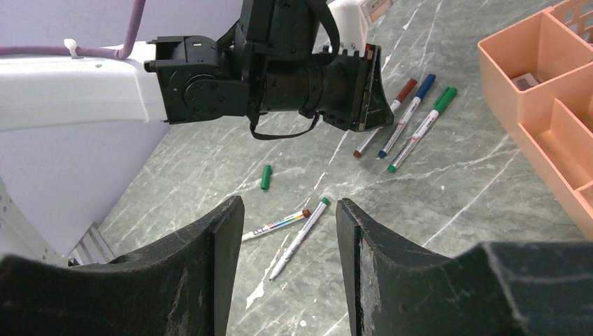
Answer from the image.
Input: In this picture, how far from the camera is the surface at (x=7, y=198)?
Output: 32.8 cm.
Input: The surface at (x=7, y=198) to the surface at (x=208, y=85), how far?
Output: 27.3 cm.
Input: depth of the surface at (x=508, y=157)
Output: 32.9 cm.
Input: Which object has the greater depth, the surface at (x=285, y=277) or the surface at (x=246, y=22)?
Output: The surface at (x=285, y=277).
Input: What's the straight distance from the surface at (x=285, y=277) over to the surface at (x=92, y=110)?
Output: 28.5 cm.
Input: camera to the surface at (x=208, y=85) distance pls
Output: 25.5 cm.
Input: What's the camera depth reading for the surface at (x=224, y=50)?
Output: 28.0 cm.
